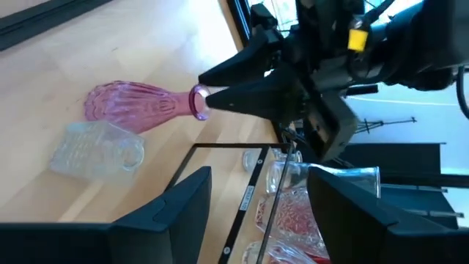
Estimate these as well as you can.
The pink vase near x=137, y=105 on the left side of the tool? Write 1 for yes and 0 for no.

1

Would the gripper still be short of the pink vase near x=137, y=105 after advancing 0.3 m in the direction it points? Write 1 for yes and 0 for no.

0

